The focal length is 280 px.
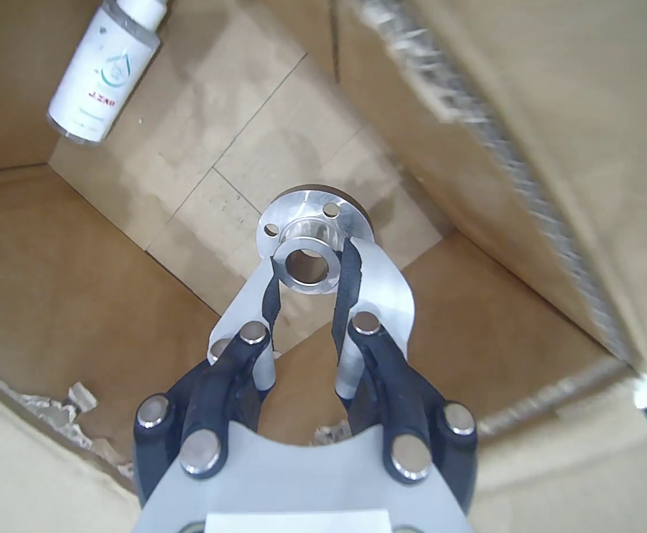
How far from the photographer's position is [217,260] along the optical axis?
0.260m

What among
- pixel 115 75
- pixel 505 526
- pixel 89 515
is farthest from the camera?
pixel 115 75

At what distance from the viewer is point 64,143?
221mm

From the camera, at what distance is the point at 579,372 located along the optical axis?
0.095 meters

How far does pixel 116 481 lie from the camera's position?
14.3 cm

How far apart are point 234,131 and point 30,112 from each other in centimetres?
14.5

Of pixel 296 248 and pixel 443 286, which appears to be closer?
pixel 296 248

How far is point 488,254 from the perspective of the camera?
0.178m

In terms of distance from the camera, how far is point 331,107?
202 mm

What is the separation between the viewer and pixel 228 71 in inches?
7.67

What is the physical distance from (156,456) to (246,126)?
21.6 cm

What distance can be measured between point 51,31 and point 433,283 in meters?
0.293

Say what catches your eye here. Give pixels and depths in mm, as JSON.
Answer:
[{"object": "small metal flange fitting", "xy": [299, 212], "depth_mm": 125}]

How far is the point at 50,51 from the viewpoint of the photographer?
154 millimetres

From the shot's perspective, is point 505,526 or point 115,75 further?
point 115,75

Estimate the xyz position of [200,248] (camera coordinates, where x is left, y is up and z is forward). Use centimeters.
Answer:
(12.0, 1.5, 25.7)

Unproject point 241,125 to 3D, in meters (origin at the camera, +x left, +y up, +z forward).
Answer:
(0.066, 0.109, 0.211)

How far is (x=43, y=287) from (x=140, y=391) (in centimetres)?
9.7
